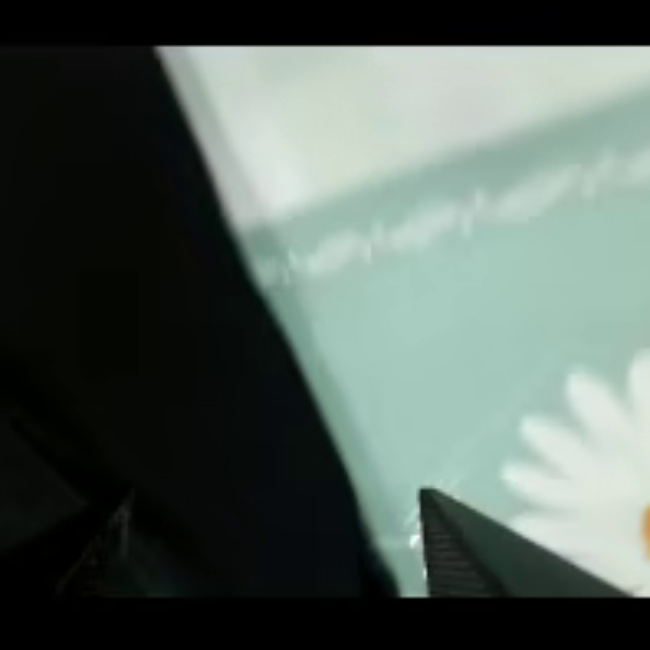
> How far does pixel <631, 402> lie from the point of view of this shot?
Pixel <631, 402> sits about 23.5 centimetres away.
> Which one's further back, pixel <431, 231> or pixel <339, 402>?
That's pixel <339, 402>.
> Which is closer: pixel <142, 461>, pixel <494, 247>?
Should be pixel <494, 247>.
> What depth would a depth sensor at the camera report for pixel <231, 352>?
Pixel <231, 352> sits about 28.0 centimetres away.
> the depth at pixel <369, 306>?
I'd say 26.8 centimetres.
